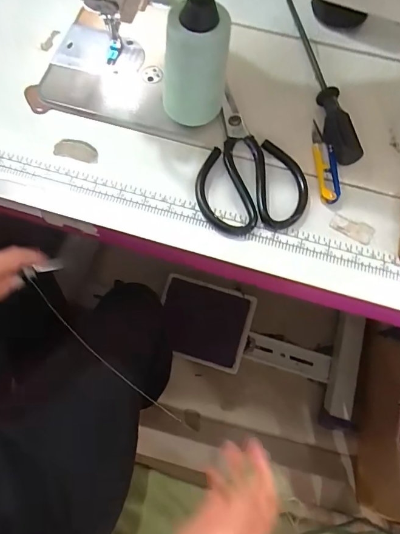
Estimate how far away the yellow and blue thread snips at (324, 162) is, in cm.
38.1
